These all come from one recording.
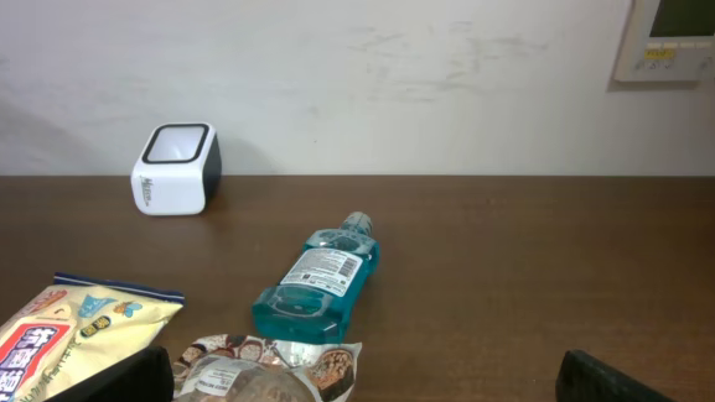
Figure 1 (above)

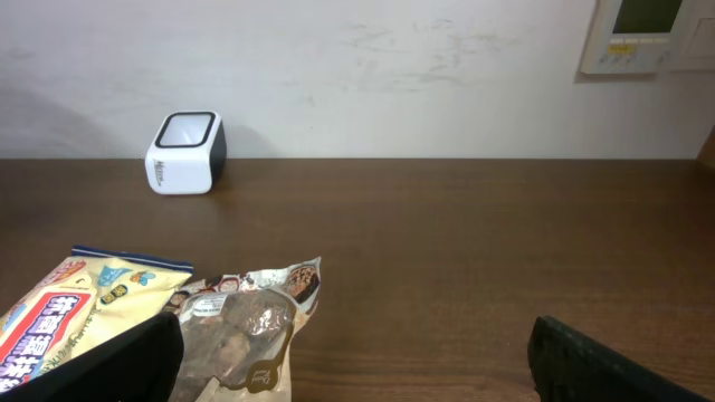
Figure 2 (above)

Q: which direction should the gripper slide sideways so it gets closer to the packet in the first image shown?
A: Left.
